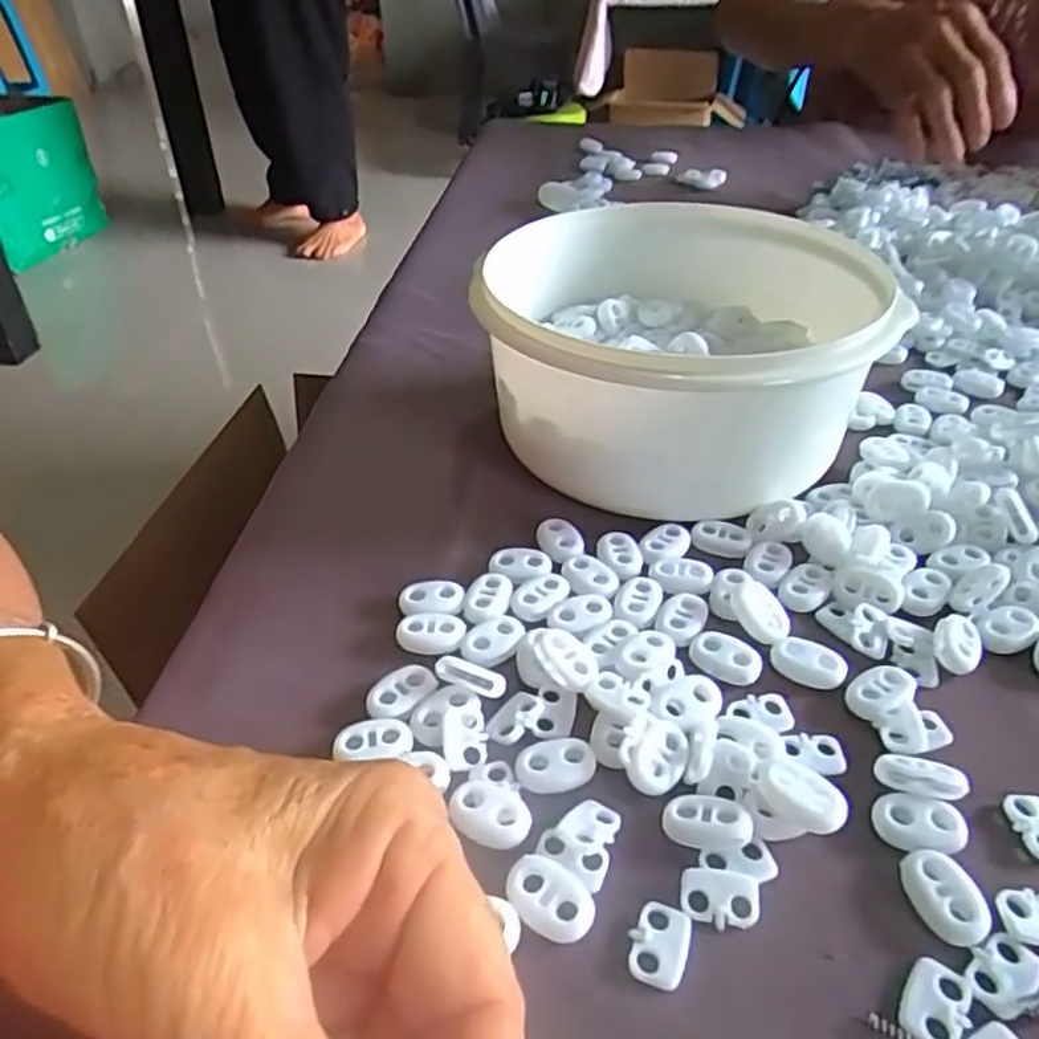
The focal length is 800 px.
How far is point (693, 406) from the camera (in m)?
0.296
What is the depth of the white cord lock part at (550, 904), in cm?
19.3
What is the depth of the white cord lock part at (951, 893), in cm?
19.2
